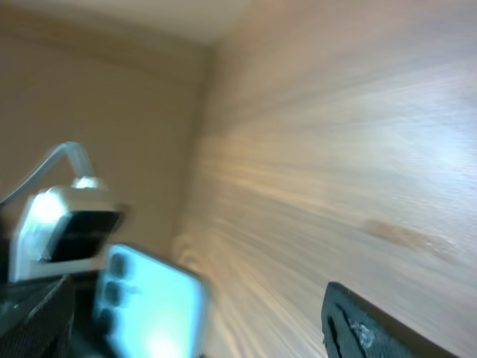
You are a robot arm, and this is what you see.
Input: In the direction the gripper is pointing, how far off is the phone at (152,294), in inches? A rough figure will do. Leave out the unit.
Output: 2
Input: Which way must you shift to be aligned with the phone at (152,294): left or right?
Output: left
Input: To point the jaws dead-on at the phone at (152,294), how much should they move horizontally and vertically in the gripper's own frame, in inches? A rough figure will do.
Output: 1 to the left / 2 down
